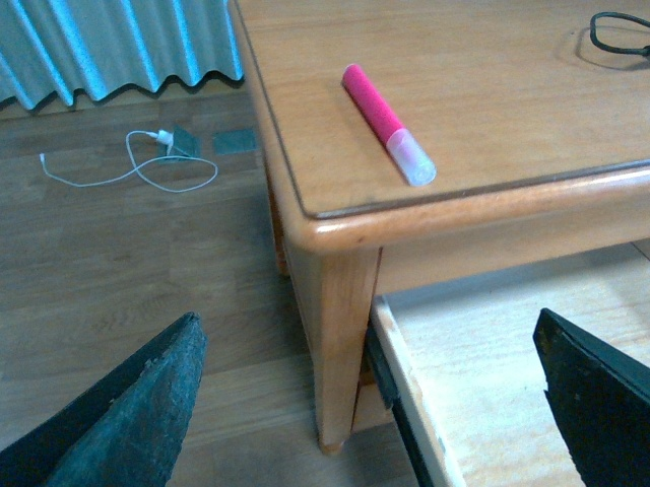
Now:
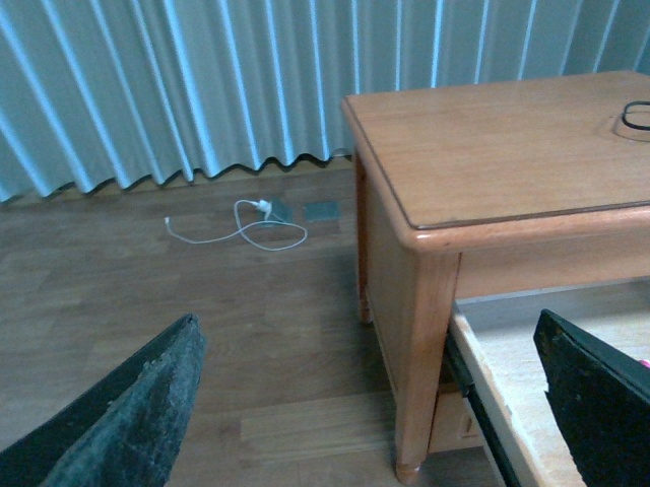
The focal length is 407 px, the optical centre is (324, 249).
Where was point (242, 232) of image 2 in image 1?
[138, 171]
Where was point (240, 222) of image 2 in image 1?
[134, 159]
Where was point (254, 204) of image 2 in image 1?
[152, 135]
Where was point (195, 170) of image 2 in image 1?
[76, 92]
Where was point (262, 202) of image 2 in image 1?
[162, 132]
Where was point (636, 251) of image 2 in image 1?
[601, 221]
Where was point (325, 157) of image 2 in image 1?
[237, 76]
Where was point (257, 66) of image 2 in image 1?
out of view
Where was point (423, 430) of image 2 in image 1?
[344, 418]
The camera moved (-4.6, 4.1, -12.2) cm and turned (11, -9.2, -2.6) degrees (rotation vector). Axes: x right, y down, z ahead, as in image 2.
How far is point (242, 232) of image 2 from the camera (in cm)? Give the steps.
Same point in image 1: (138, 171)
Lens distortion: small
With the camera's turn undone = (138, 171) rotated by (-11, 9.2, 2.6) degrees = (217, 246)
Shift in x = 217 - 242 = -25 px
Pixels from centre = 217 - 324 = -107 px
Depth = (focal length * move right - pixels from centre * move ahead) / shift = (407 * (-4.6) - (-107) * (-12.2)) / (-25) = (-1872.2 - 1305.4) / (-25) = -3177.6 / (-25) = 127.1 cm
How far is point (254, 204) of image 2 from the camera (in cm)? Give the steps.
Same point in image 1: (152, 135)
Lens distortion: small
With the camera's turn undone = (152, 135) rotated by (-11, 9.2, 2.6) degrees = (232, 214)
Shift in x = 232 - 254 = -22 px
Pixels from centre = 232 - 324 = -92 px
Depth = (focal length * move right - pixels from centre * move ahead) / shift = (407 * (-4.6) - (-92) * (-12.2)) / (-22) = (-1872.2 - 1122.4) / (-22) = -2994.6 / (-22) = 136.1 cm
